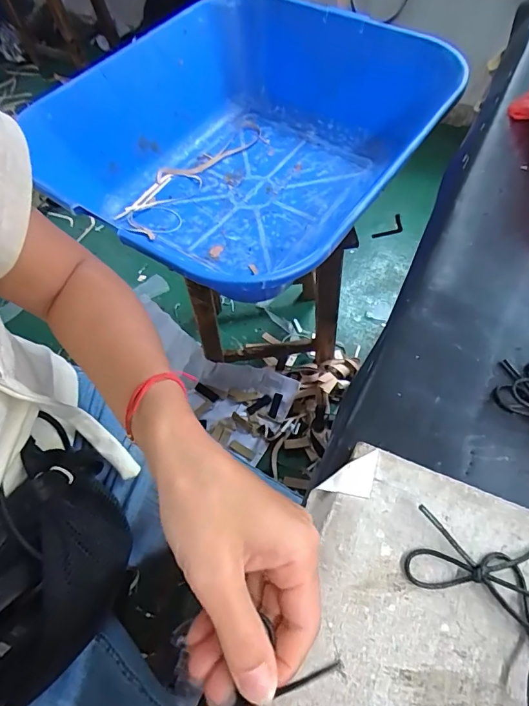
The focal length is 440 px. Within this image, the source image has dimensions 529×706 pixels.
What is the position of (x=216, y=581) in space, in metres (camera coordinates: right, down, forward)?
(-0.020, 0.097, 0.187)

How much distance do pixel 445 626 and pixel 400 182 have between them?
1260mm

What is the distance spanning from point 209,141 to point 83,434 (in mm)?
682

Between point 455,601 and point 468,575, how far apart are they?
0.01 meters

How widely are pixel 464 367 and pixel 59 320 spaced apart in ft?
0.98

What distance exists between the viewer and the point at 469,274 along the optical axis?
35.7cm

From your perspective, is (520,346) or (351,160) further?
(351,160)

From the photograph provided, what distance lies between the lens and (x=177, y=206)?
0.78 metres

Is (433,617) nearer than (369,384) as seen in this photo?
Yes

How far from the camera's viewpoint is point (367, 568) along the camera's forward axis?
244mm

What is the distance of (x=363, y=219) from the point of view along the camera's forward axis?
1327 mm

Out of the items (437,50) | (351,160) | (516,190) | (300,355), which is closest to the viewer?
(516,190)

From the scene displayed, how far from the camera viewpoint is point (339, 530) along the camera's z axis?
9.96 inches

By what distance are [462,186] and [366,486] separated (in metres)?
0.30

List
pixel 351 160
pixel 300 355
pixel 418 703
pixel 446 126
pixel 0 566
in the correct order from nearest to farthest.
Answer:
pixel 418 703
pixel 0 566
pixel 351 160
pixel 300 355
pixel 446 126

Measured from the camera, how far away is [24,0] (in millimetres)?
2056

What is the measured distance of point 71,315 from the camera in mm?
315

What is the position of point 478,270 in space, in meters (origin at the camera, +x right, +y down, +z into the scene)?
(0.178, -0.069, 0.360)

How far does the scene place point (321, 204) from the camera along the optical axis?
0.76 metres

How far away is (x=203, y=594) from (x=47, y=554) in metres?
0.18

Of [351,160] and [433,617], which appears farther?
[351,160]

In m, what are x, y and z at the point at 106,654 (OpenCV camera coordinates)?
(-0.134, 0.257, 0.378)

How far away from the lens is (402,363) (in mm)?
327
